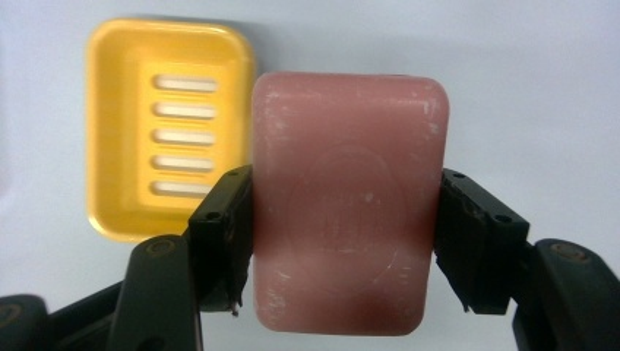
closer to camera (the pink soap @ (348, 198) vs pixel (43, 100)):
the pink soap @ (348, 198)
pixel (405, 249) ↔ the pink soap @ (348, 198) distance:
2.0 cm
sensor-to-pixel (304, 266) distance:
8.2 cm
greater camera distance (pixel (269, 60), pixel (361, 119)):
pixel (269, 60)
pixel (600, 278) distance from viewpoint:
5.6 cm
